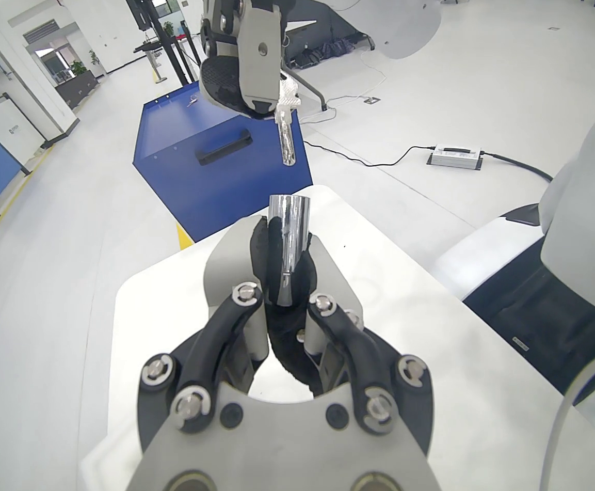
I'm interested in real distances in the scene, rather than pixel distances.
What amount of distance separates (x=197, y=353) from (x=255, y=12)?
0.520 ft

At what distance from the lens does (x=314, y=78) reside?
313.9 centimetres

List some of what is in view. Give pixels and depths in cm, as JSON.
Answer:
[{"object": "shiny metal barrel", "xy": [289, 234], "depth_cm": 10.9}]

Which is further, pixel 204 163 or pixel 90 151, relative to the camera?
pixel 90 151

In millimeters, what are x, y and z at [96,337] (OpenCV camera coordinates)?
(-1092, 501, 1262)

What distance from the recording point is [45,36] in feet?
14.355

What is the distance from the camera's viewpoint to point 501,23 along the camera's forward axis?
297.3 centimetres

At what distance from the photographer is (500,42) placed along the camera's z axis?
2570mm

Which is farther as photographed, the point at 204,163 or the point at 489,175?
the point at 489,175

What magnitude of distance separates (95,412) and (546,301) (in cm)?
169.2

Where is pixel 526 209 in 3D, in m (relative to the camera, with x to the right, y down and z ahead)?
(0.735, -0.116, 0.777)

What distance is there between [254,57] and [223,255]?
0.358 ft

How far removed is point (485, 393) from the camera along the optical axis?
0.304m

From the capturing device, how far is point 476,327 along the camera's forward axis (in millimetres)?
357

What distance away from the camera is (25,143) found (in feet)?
12.815

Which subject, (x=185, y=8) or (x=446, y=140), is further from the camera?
(x=185, y=8)

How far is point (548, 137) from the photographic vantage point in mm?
1493

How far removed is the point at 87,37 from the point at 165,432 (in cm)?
792.9
